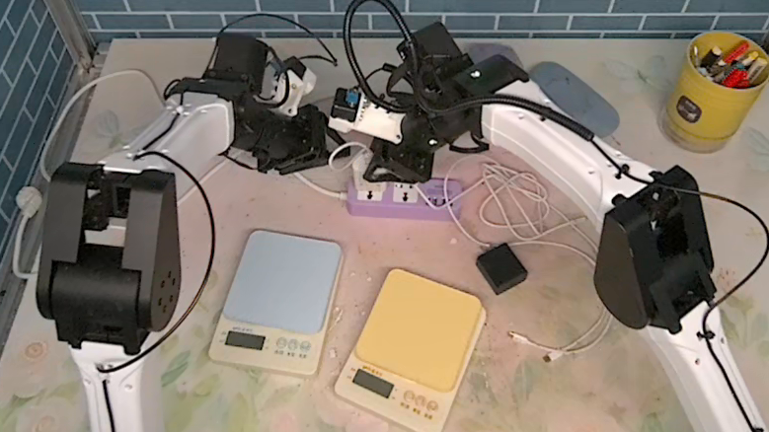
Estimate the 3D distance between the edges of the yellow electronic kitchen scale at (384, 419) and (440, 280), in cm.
17.7
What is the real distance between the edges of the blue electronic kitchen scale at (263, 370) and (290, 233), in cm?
17.1
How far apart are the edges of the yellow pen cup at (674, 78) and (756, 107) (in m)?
0.125
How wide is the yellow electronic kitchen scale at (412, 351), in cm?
13.6
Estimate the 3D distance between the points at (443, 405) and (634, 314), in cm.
30.8
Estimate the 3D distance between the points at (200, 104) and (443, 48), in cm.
27.5
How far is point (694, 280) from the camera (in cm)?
64.3
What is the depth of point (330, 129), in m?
0.887
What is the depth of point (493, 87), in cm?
74.4
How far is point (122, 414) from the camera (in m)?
0.593
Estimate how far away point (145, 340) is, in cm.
57.5
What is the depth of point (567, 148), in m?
0.673
